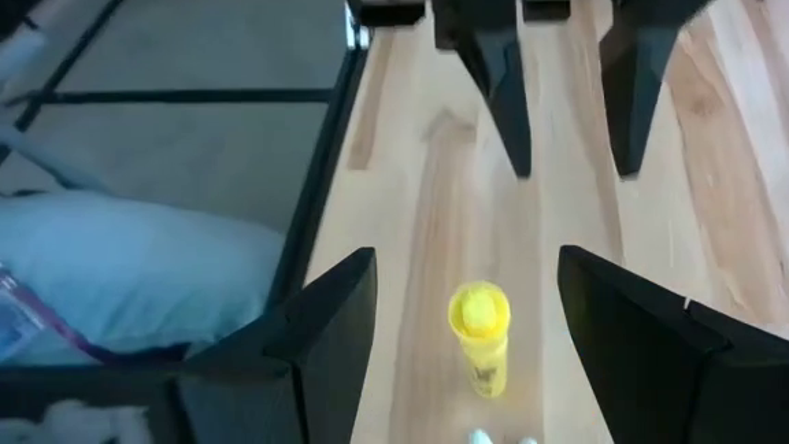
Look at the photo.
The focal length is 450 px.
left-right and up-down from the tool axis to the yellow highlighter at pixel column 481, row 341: 0.3 centimetres to the right and 2.9 centimetres down
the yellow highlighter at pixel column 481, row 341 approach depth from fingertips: 1.0 centimetres
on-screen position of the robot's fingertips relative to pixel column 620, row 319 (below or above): above
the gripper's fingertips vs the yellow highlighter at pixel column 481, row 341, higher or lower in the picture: higher
